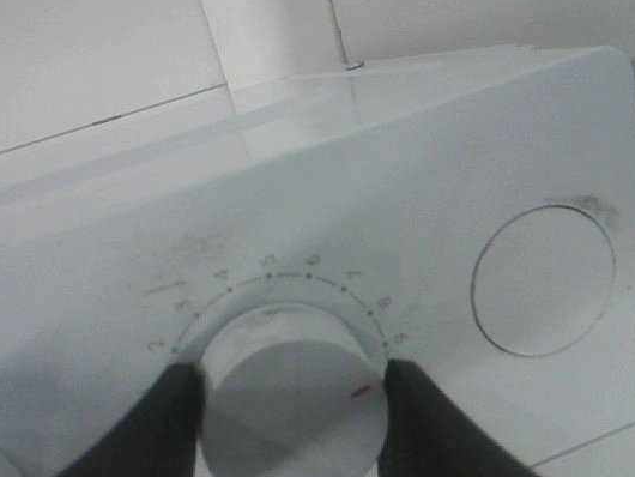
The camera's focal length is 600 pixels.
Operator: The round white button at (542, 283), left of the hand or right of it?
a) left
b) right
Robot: b
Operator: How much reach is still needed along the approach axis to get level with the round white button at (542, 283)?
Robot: 2.1 centimeters.
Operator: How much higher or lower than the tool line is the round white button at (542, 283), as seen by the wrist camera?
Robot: 1.8 centimeters up.
